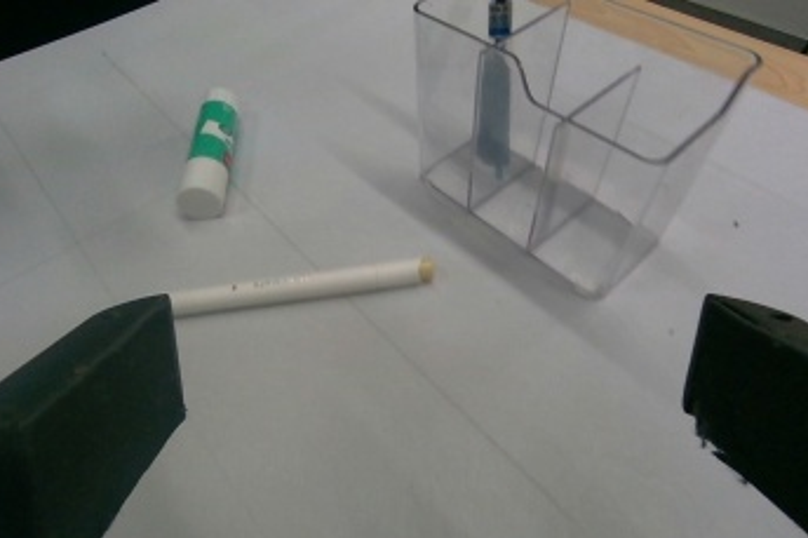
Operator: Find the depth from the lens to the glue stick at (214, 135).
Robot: ~30.5 cm
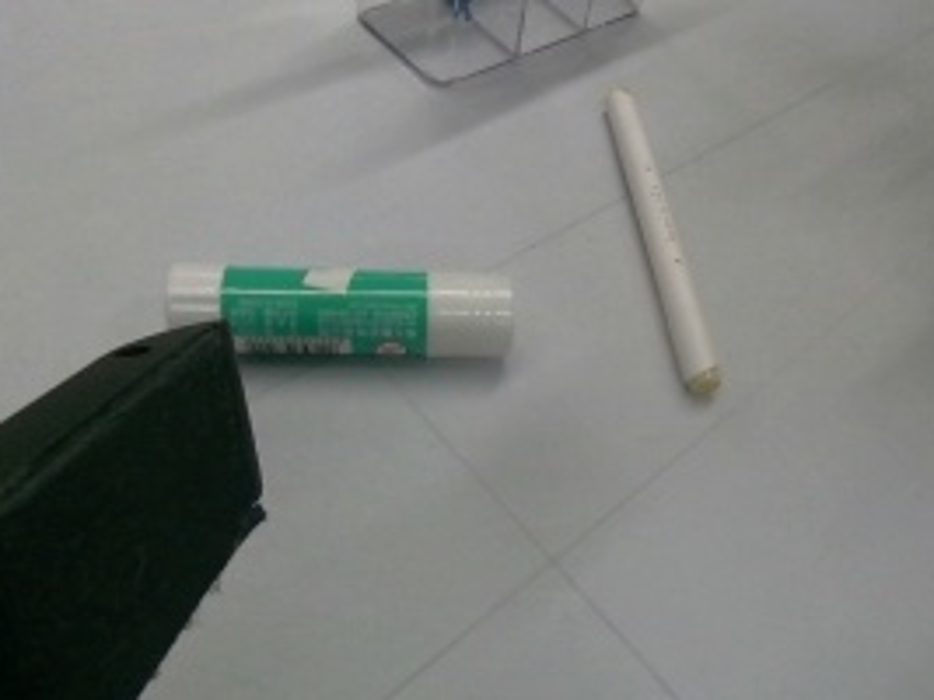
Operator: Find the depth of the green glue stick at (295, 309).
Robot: ~21.0 cm
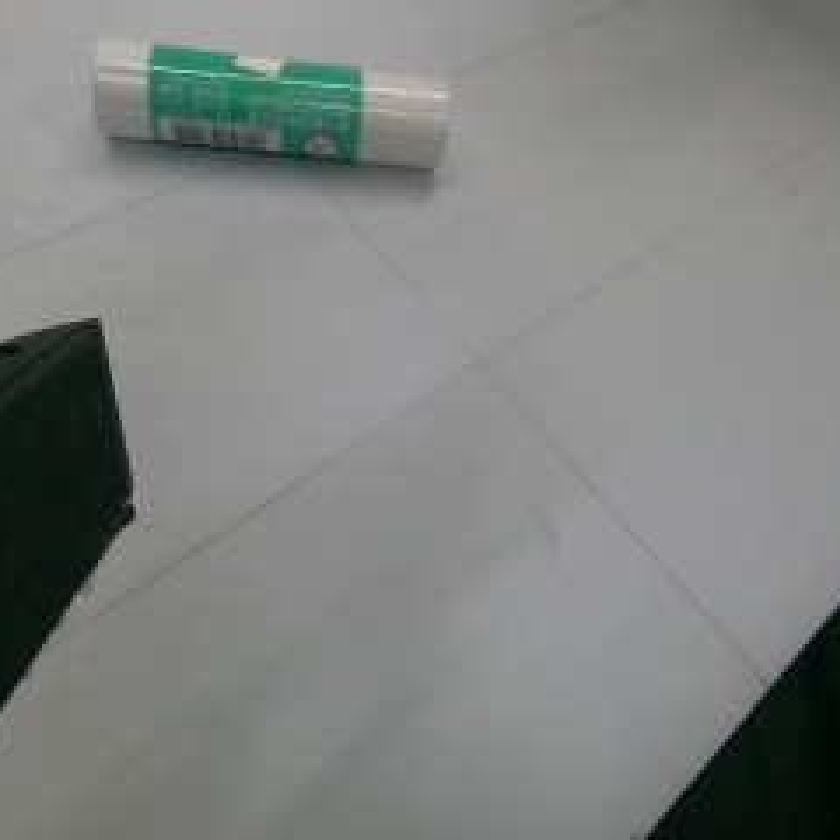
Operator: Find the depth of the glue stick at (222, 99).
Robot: ~20.2 cm
